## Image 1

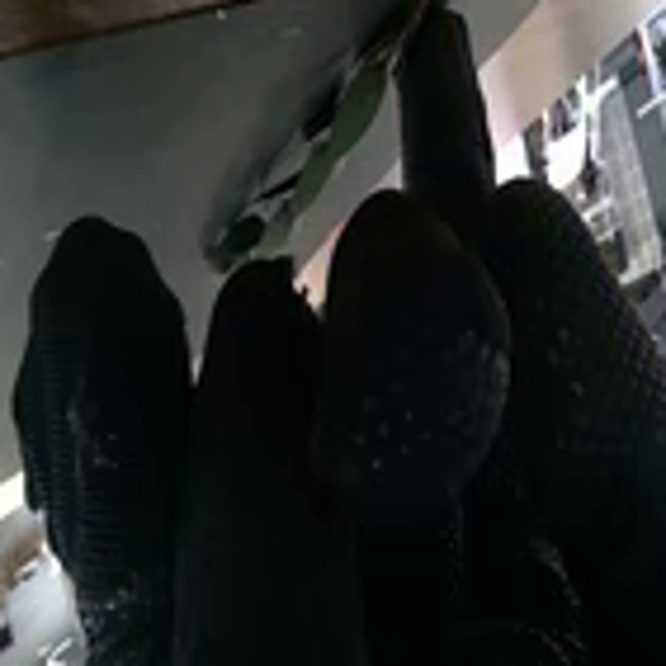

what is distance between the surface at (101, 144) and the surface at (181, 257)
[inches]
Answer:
3.0 inches
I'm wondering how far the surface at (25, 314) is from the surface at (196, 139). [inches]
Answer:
2.3 inches
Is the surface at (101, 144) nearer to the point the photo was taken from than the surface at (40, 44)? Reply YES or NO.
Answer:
NO
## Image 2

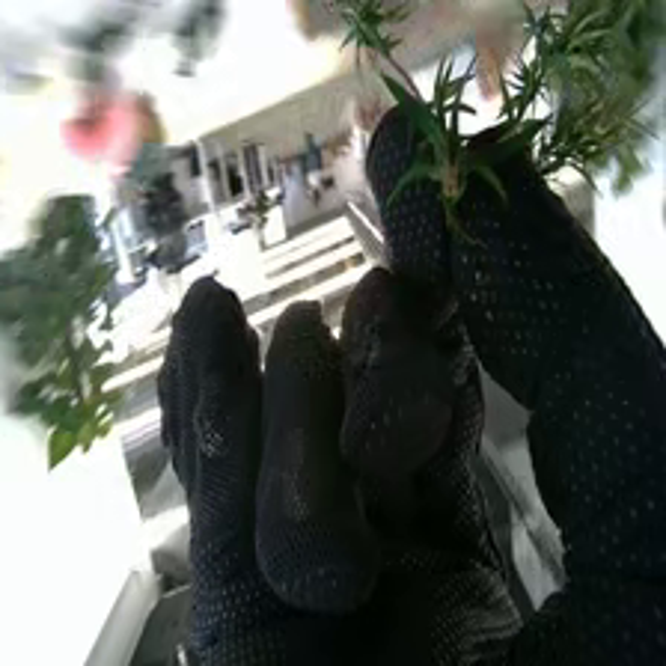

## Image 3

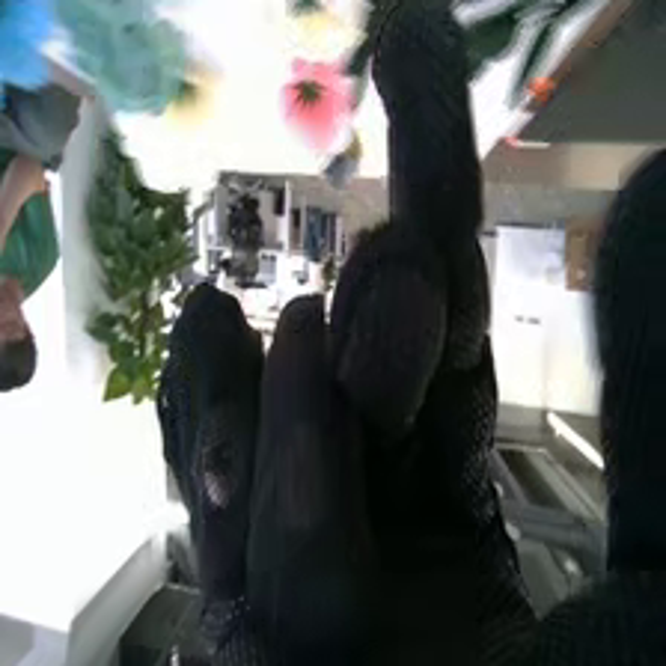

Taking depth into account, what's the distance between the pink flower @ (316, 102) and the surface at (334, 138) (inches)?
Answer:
0.6 inches
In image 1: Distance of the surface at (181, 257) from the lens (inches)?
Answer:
7.2 inches
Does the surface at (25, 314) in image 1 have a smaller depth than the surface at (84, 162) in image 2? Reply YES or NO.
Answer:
YES
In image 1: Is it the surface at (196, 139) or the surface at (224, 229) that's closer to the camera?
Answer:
the surface at (196, 139)
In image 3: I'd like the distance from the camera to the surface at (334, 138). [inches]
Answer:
7.7 inches
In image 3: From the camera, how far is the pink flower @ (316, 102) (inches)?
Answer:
7.5 inches
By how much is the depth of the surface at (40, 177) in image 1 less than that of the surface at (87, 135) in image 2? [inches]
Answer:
4.4 inches
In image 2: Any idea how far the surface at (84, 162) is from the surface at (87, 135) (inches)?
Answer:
0.4 inches
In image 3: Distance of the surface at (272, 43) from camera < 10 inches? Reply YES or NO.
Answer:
YES
